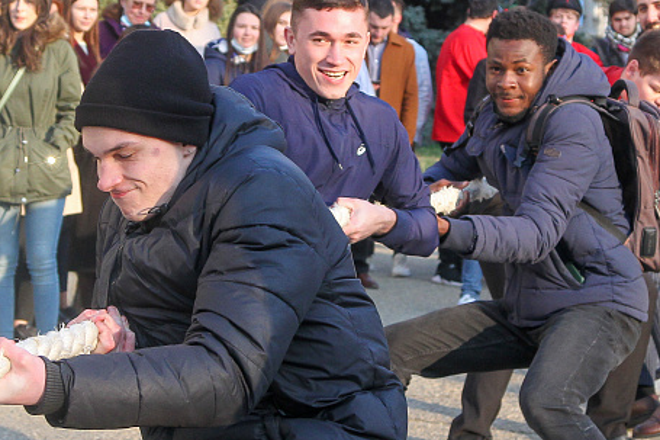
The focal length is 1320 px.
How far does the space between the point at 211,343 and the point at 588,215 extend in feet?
8.02

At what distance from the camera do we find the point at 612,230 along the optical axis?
464cm

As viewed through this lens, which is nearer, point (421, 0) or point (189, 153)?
point (189, 153)

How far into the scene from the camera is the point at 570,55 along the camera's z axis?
4685mm

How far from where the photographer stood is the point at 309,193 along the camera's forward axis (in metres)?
2.67

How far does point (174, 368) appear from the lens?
2391mm

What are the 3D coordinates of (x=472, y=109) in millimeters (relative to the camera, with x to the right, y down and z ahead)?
(1008, -783, 9363)

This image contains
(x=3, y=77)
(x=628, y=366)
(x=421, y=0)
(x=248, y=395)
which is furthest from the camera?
(x=421, y=0)

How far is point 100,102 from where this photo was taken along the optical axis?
8.52 ft

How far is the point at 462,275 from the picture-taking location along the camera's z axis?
1020 cm

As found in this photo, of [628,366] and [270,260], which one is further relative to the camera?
[628,366]

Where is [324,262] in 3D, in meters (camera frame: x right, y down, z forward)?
(-0.01, 0.08, 2.62)

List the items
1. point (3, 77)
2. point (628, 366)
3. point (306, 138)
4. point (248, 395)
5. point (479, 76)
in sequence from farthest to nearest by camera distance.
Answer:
1. point (479, 76)
2. point (3, 77)
3. point (628, 366)
4. point (306, 138)
5. point (248, 395)

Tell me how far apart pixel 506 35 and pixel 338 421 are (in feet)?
7.23

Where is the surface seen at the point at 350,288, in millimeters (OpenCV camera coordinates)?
(42, 141, 2751)

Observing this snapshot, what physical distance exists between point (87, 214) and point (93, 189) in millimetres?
246

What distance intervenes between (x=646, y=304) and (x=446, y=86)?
5.84 metres

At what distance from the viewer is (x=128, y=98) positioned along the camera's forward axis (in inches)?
102

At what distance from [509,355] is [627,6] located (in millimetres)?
6463

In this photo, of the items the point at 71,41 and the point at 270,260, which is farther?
the point at 71,41

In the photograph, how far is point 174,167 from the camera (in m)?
2.67

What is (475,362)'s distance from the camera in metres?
4.62

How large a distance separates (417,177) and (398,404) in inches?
66.9
